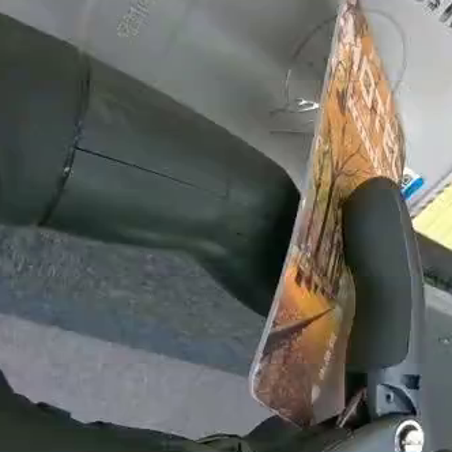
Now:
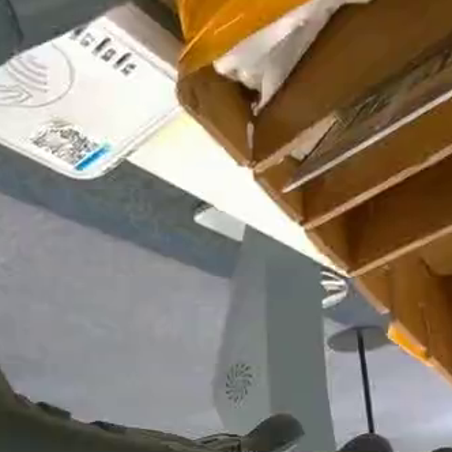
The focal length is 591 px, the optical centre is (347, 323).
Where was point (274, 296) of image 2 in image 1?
[438, 416]
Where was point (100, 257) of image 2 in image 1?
[250, 404]
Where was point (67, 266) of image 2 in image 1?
[220, 417]
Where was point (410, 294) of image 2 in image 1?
out of view
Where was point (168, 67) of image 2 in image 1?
out of view
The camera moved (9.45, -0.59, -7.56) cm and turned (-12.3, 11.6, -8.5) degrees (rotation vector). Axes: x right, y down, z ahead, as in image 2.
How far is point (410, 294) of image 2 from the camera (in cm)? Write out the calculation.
Same point in image 1: out of view, so can't triangulate
Depth ≈ 24.3 cm
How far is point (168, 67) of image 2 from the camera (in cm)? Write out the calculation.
Same point in image 1: out of view, so can't triangulate
Depth ≈ 20.8 cm
